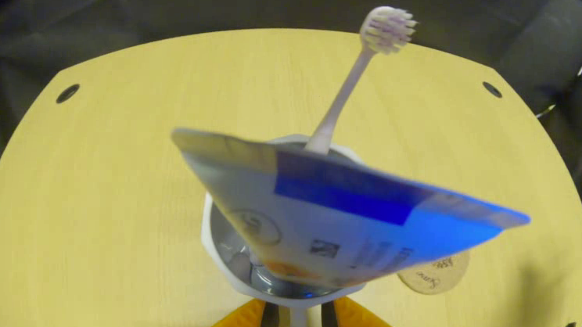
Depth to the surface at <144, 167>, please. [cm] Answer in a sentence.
The image puts the surface at <144, 167> at a depth of 24.0 cm.

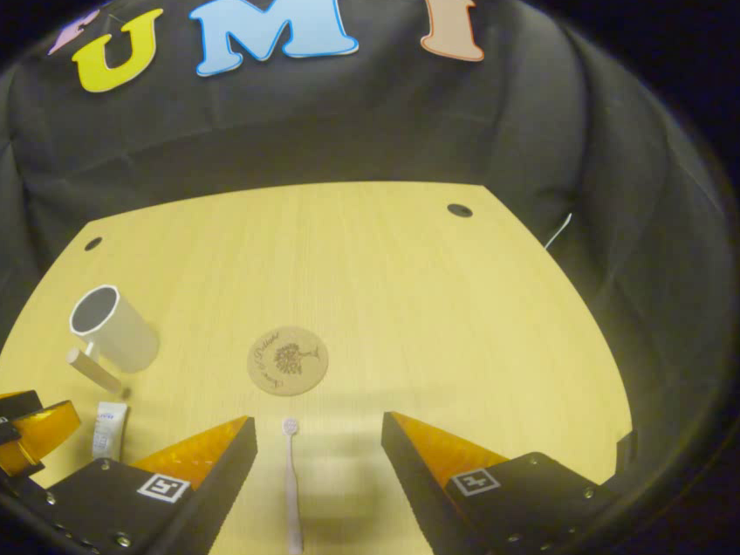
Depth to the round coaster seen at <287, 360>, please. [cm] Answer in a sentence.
The image puts the round coaster seen at <287, 360> at a depth of 29.2 cm.

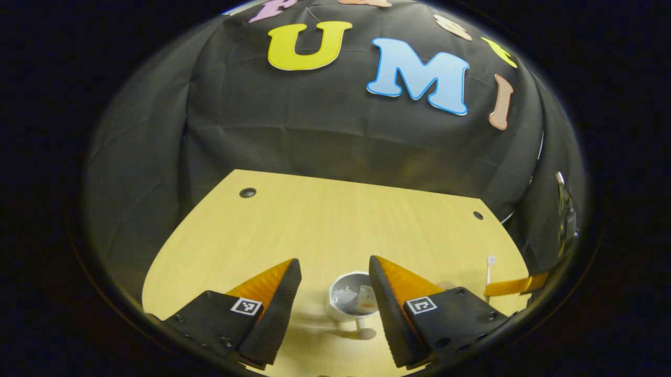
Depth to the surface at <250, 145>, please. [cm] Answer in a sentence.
The image puts the surface at <250, 145> at a depth of 63.1 cm.

